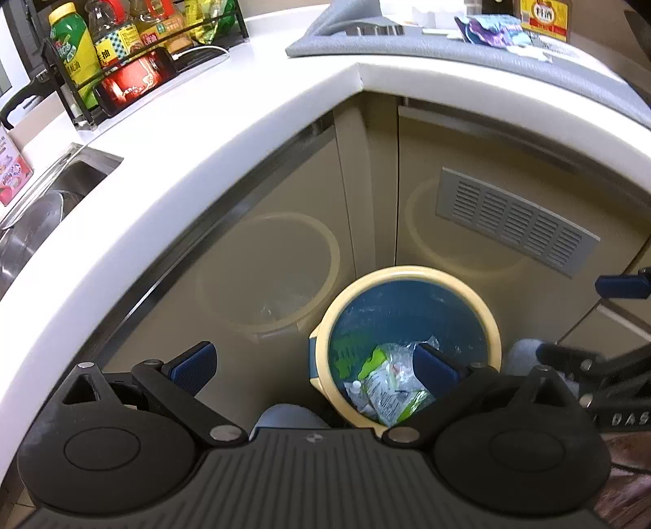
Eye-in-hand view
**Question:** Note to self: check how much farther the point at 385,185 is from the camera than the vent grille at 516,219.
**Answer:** 0.109 m

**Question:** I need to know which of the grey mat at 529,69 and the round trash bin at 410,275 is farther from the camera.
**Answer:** The round trash bin

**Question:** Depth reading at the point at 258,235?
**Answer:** 0.286 m

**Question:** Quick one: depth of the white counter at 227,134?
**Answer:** 0.207 m

